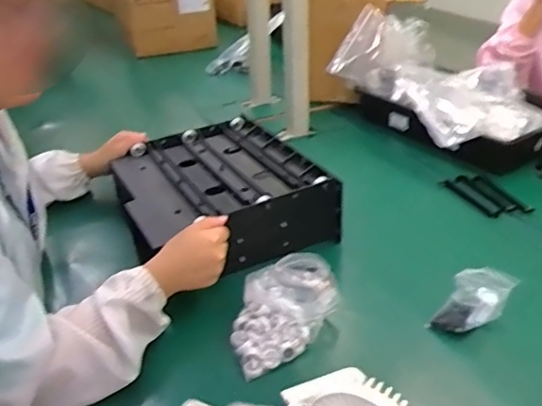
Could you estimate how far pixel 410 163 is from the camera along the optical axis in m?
1.17

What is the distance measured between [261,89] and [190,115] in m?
0.39

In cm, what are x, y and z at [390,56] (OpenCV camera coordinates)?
(36.2, -44.5, 162.9)

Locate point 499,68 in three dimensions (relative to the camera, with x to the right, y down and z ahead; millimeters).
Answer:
(577, -339, 1353)

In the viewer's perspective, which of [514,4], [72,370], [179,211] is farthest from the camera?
[514,4]

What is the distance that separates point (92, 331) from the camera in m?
0.63

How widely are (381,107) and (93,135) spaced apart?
0.90m

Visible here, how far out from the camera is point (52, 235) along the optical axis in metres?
1.01

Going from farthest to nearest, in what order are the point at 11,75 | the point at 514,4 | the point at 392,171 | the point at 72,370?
the point at 514,4
the point at 392,171
the point at 11,75
the point at 72,370

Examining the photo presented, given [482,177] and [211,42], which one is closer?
[482,177]

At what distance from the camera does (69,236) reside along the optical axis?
102.7cm

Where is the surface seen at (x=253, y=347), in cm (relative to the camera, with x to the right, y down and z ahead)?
(-2.2, 18.1, 67.0)

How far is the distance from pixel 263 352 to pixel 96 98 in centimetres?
149.4

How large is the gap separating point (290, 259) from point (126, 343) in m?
0.28

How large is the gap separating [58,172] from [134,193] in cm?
25.4

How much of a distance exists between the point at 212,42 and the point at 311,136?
1109mm

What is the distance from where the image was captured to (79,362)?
23.94 inches

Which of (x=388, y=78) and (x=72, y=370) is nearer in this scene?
(x=72, y=370)

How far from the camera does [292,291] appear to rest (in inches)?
29.68

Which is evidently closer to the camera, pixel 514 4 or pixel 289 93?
pixel 289 93

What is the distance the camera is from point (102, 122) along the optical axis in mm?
1782

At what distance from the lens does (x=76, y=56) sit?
0.76 meters

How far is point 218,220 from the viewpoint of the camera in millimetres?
768
